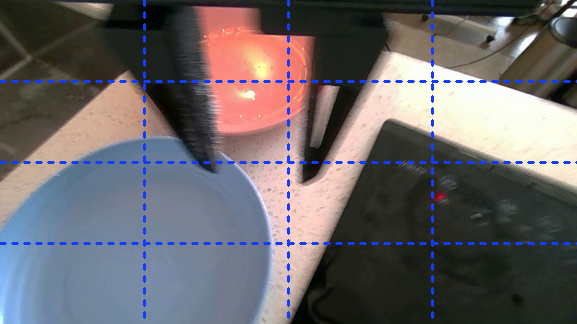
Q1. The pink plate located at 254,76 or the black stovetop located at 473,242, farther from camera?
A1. pink plate

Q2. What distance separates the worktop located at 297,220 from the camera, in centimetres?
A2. 24.2

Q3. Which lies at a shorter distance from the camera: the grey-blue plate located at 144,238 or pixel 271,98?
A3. grey-blue plate located at 144,238

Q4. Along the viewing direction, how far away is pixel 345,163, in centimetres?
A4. 26.0

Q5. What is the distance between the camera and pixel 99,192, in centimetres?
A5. 25.3

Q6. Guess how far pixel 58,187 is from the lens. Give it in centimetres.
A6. 24.9

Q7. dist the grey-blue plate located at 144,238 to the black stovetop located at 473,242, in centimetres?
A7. 25.9

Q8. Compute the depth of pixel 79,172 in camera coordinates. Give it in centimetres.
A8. 24.9

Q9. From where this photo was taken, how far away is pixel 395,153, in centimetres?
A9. 25.8

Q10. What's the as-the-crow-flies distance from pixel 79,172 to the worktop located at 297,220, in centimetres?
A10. 19.2

